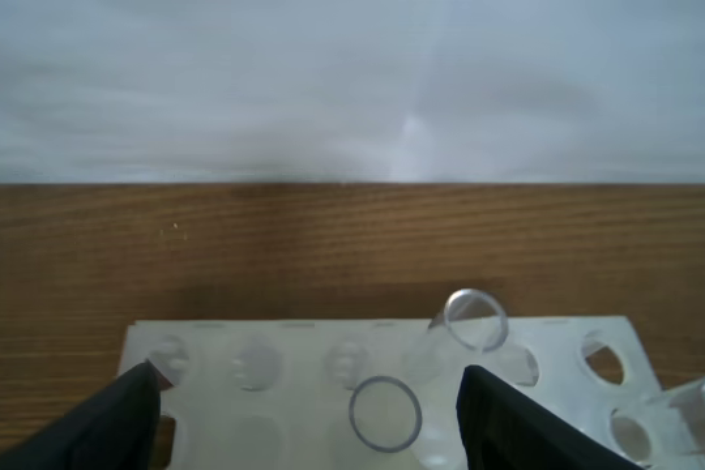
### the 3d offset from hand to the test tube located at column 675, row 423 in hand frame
11.7 cm to the right, 3.8 cm down, 2.6 cm forward.

